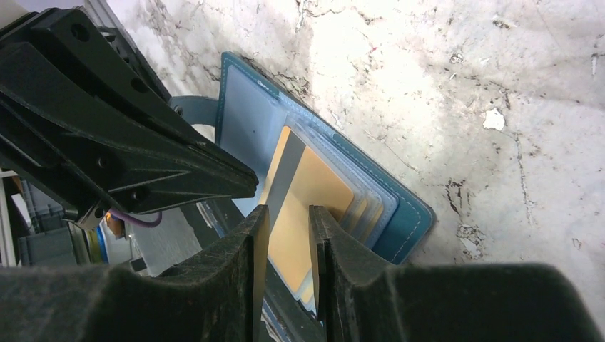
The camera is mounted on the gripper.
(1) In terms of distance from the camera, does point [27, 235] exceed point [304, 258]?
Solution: yes
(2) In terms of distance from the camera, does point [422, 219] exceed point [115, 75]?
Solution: no
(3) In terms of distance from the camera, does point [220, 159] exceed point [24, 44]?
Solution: yes
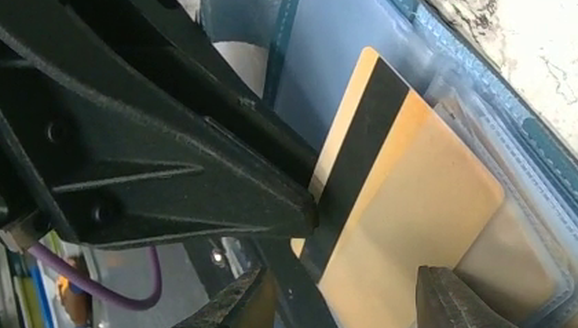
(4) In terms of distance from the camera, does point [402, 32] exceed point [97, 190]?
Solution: no
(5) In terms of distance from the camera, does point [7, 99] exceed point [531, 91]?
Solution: yes
